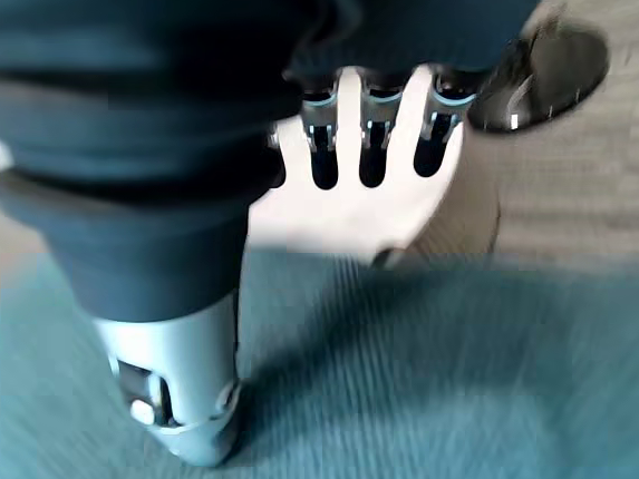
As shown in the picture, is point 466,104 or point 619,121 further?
point 619,121

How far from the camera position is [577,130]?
738mm

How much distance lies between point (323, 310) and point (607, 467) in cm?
7.6

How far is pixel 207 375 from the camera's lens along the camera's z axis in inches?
2.91

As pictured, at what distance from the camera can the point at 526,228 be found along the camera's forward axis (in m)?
0.681

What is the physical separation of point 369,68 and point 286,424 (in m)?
0.092

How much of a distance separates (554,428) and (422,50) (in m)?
0.087

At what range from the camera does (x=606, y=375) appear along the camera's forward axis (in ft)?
0.275

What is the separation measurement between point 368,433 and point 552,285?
0.066 meters

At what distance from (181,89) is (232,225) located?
24 millimetres

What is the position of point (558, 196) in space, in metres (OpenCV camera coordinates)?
(0.448, -0.080, 0.684)

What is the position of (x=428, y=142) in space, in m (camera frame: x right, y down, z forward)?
(0.049, -0.044, 0.161)

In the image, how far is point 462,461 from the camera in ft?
0.270

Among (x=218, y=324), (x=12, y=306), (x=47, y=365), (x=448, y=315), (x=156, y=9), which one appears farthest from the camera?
(x=12, y=306)

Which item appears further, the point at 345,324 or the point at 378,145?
the point at 378,145

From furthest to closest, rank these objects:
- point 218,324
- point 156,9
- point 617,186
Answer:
point 617,186 → point 218,324 → point 156,9

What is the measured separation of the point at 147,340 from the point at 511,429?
8.3 centimetres

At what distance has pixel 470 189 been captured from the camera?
0.563 meters

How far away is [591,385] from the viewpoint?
84 millimetres

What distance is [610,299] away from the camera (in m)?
0.094

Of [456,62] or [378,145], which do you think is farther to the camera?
[378,145]

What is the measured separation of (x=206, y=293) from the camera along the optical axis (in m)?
0.062

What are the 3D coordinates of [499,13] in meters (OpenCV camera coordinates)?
(0.031, -0.039, 0.063)
